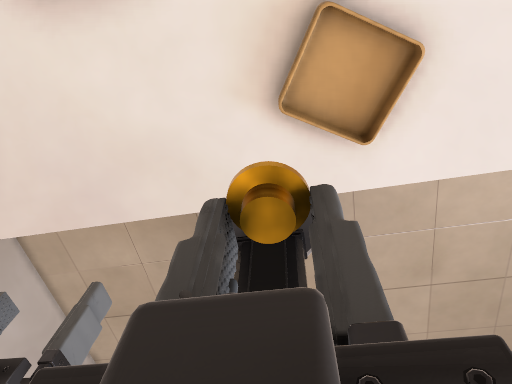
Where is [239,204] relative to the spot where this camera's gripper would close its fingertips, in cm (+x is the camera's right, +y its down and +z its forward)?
(-1.4, -0.6, -0.9)

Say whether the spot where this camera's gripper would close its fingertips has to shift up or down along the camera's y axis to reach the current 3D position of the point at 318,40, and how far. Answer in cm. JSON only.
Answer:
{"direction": "up", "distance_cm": 14.8}

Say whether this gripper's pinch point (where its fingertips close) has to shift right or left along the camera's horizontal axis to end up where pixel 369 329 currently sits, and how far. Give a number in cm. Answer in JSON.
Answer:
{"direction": "right", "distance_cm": 1.9}

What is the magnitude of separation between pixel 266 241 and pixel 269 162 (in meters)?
0.032

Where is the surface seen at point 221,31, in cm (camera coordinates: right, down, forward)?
(-3.1, -14.6, 32.2)

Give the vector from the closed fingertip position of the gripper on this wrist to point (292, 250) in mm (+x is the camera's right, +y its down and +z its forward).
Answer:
(112, 180, 999)

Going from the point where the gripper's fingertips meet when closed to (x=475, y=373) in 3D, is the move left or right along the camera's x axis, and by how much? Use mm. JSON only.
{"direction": "right", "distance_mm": 30}

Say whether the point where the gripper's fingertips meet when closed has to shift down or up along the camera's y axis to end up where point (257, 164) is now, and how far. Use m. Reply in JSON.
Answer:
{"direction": "up", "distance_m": 0.023}

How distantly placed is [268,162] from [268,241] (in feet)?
0.105

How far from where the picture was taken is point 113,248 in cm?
163.2

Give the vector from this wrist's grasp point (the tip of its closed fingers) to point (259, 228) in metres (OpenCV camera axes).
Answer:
(-0.006, 0.003, -0.017)

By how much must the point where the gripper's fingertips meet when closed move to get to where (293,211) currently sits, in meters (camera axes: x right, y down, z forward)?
(0.007, -0.004, -0.022)

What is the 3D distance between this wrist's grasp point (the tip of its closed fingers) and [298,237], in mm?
1086

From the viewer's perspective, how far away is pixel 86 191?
413mm

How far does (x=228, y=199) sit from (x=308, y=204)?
0.034 meters

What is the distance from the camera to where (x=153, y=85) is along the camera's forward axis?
0.349m

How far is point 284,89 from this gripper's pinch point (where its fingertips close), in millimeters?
196

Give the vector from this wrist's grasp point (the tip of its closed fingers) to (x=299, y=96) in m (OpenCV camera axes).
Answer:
(0.035, -0.105, 0.188)

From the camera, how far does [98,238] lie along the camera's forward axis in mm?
1606

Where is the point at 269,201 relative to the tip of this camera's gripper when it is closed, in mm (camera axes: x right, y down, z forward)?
(-2, -8, -24)
